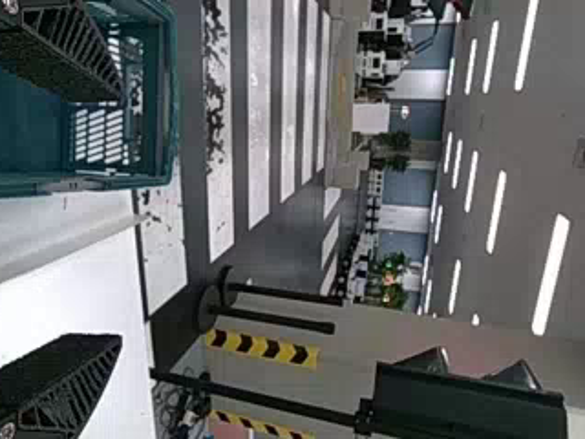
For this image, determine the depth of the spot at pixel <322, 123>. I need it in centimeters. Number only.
602.9
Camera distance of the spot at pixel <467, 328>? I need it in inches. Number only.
115.2
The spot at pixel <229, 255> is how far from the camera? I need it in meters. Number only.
3.062
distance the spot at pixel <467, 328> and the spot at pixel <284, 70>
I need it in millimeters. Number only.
2811
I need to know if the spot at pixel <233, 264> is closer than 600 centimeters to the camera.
Yes
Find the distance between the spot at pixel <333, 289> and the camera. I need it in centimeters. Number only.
916.8
